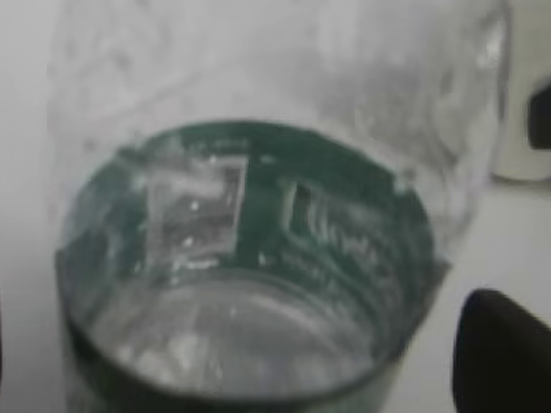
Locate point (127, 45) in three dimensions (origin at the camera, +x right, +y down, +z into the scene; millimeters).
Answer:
(-68, -74, 301)

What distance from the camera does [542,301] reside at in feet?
0.71

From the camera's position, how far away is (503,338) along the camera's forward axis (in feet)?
0.35

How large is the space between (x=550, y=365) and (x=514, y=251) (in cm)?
14.2

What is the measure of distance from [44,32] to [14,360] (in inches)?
7.12

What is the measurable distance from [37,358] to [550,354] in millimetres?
126

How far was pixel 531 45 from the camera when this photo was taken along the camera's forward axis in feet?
0.77

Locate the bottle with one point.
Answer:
(271,174)

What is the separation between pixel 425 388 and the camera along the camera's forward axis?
0.19 meters

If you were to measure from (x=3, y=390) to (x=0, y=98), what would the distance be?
13.3 cm

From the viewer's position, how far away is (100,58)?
291 millimetres

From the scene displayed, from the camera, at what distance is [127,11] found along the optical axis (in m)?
0.32

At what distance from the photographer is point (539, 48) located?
0.23 metres

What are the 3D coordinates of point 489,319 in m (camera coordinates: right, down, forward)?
(0.033, 0.017, 0.112)

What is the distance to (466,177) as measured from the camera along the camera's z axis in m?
0.26
